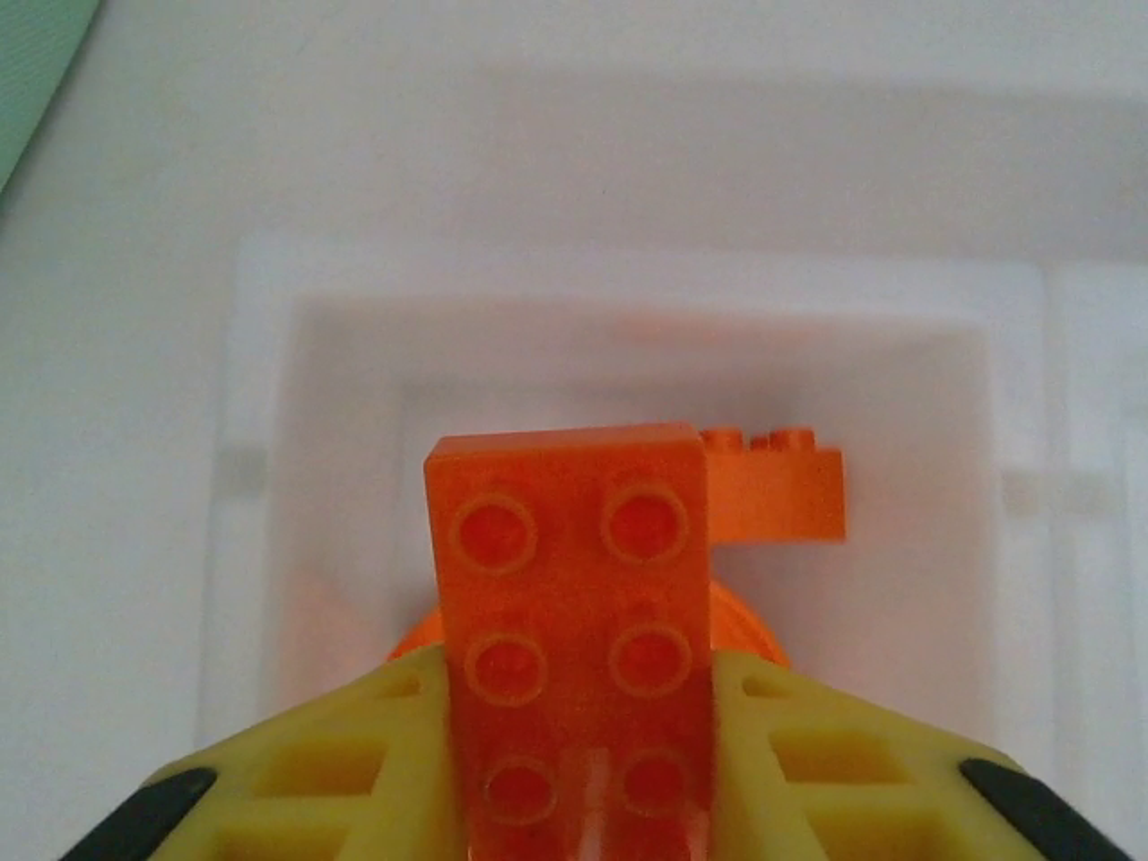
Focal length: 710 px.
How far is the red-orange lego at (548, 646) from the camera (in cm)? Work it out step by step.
Actual size: about 3.0 cm
Endpoints: (448, 653), (709, 637)
Size in the image = sqrt((709 - 448)^2 + (653 - 637)^2) = 261 px
Distance = focal length * actual size / size in the image = 710 * 3.0 / 261 = 8.2 cm
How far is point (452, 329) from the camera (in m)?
0.108
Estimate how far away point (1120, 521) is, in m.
0.178
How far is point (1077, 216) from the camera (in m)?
0.186
